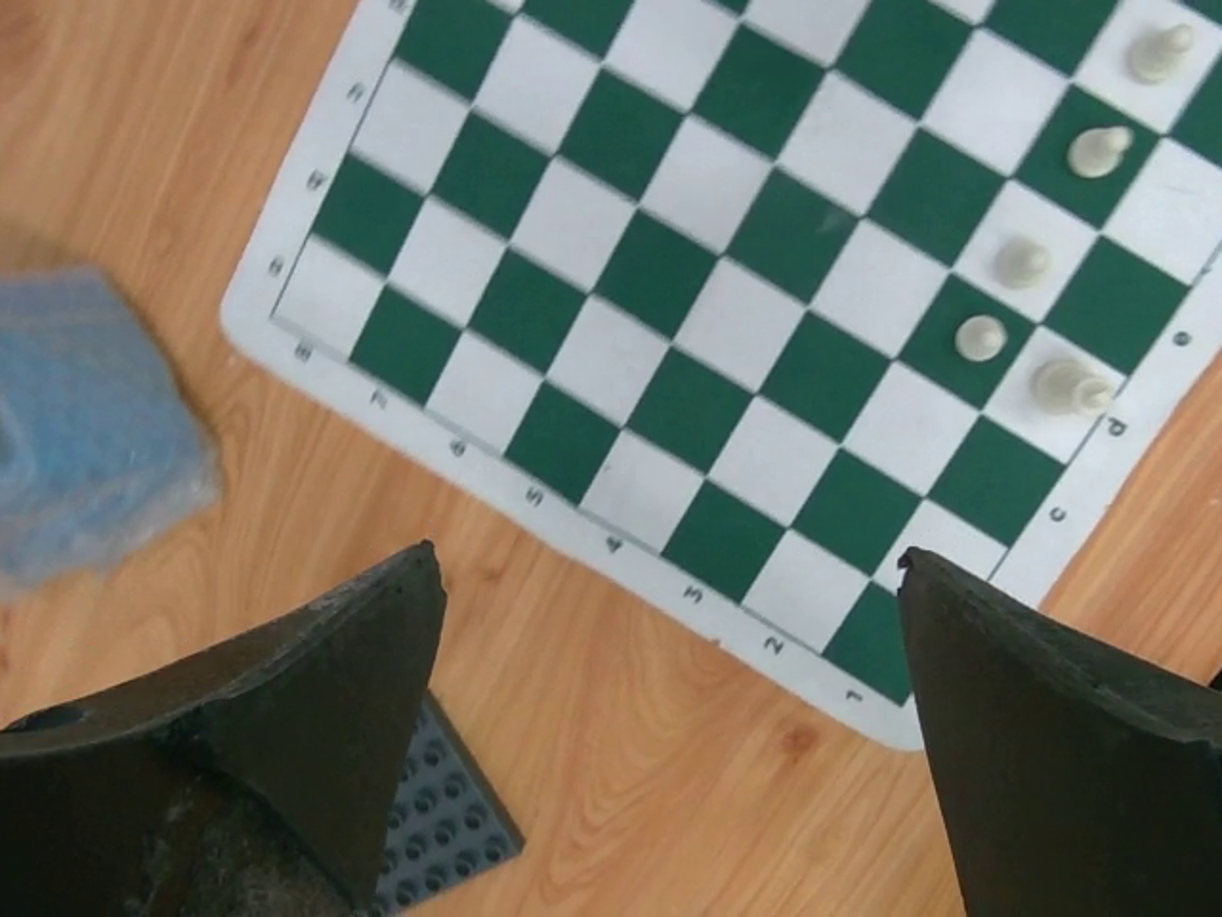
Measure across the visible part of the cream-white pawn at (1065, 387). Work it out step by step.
Actual size: about 2.6 cm
Edge pixels: (1033, 387), (1112, 387)
Size in pixels = 1112 - 1033 = 79 px
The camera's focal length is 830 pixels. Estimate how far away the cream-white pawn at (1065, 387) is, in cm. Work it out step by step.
Depth = focal length * actual size / size in pixels = 830 * 2.6 / 79 = 27.3 cm
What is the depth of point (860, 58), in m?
0.289
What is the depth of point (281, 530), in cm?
34.8
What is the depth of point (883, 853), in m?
0.334
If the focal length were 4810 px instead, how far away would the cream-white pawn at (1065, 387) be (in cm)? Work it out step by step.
Depth = focal length * actual size / size in pixels = 4810 * 2.6 / 79 = 158.3 cm
